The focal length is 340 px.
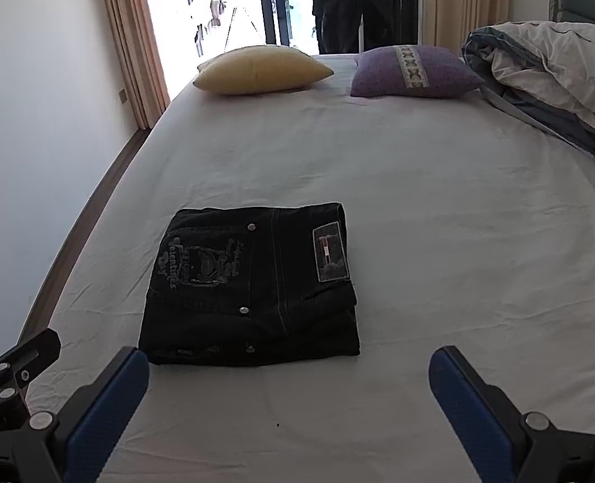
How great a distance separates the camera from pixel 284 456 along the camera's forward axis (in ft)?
0.858

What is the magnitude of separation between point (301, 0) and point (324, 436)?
2.525m

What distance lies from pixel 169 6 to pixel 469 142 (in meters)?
2.969

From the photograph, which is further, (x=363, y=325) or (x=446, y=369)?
(x=363, y=325)

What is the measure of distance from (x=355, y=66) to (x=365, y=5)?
79.4 cm

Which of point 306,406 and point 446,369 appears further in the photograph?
point 306,406

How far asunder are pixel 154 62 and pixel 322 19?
3.363ft

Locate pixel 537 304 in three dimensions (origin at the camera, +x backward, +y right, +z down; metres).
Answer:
(-0.346, 0.303, 0.077)

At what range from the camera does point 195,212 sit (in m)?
0.472

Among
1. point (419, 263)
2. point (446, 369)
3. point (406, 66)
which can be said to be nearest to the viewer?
point (446, 369)

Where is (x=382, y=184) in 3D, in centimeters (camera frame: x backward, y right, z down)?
(-54.5, 14.0, -9.3)

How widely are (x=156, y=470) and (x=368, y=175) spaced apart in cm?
52.2

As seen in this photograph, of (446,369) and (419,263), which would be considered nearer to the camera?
(446,369)

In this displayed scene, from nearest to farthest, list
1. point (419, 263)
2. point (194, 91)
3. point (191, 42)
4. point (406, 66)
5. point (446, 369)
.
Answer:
point (446, 369)
point (419, 263)
point (406, 66)
point (194, 91)
point (191, 42)

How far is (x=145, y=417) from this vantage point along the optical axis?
28.9cm

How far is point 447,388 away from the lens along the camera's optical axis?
0.099m

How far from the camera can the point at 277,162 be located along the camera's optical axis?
2.012 feet

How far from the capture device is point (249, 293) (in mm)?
374

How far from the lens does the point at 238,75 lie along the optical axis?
861mm

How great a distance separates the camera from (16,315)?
89.1 cm

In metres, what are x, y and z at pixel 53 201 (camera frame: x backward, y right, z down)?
(-1.157, -1.020, -0.172)

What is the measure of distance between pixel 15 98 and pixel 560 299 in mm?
1613

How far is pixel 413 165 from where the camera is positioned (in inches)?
23.01
